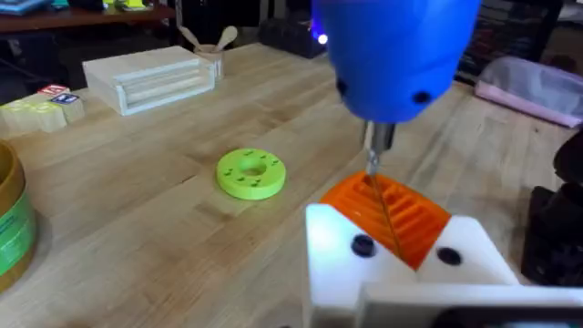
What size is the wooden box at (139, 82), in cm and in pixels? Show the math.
True span ≈ 21.1 cm
Edges: (91, 91), (212, 70)
Span in pixels = √((212 - 91)² + (91 - 70)²) = 123 px
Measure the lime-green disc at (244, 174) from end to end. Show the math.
True span ≈ 8.9 cm
Edges: (216, 174), (285, 174)
Span in pixels = 285 - 216 = 69 px
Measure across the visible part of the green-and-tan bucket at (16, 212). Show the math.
True span ≈ 10.8 cm
Edges: (17, 158), (17, 279)
Span in pixels = 279 - 158 = 121 px
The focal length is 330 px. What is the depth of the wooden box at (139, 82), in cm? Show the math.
Distance from the camera = focal length × true span / span in pixels = 330 × 21.1 / 123 = 56.6 cm
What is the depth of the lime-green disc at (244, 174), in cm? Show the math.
Distance from the camera = focal length × true span / span in pixels = 330 × 8.9 / 69 = 42.6 cm
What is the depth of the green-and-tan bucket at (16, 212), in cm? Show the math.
Distance from the camera = focal length × true span / span in pixels = 330 × 10.8 / 121 = 29.5 cm
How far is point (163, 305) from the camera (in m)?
0.29
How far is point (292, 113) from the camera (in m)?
0.62
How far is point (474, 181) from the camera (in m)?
0.51
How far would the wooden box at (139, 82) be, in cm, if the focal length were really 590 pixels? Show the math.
Distance from the camera = focal length × true span / span in pixels = 590 × 21.1 / 123 = 101.2 cm
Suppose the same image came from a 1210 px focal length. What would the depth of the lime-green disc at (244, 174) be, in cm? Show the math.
Distance from the camera = focal length × true span / span in pixels = 1210 × 8.9 / 69 = 156.1 cm
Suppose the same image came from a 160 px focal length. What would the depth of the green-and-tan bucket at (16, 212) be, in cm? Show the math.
Distance from the camera = focal length × true span / span in pixels = 160 × 10.8 / 121 = 14.3 cm
